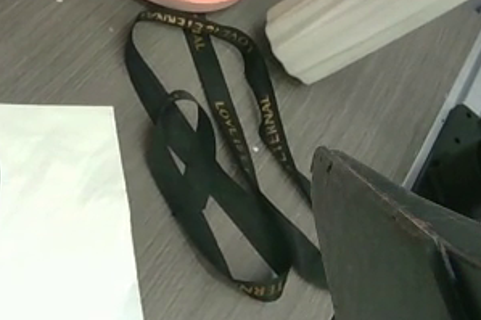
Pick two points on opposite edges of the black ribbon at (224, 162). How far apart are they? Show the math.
Real span ~ 25.5 cm
Endpoints: (170, 12), (274, 299)
Apparent span = sqrt((274 - 170)**2 + (299 - 12)**2) = 305 px
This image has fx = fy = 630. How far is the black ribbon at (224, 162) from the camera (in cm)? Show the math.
Distance = focal length * real span / apparent span = 630 * 25.5 / 305 = 52.7 cm
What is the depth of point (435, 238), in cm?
8.9
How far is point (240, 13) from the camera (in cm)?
60.9
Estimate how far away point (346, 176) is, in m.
0.123
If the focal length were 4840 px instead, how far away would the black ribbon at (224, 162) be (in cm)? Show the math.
Distance = focal length * real span / apparent span = 4840 * 25.5 / 305 = 404.7 cm
